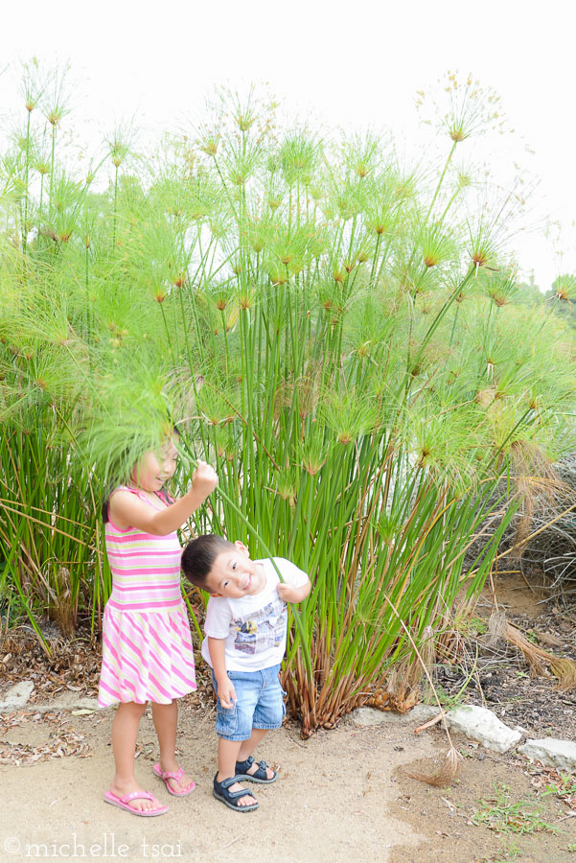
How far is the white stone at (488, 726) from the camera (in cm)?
277.9
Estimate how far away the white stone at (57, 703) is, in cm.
292.6
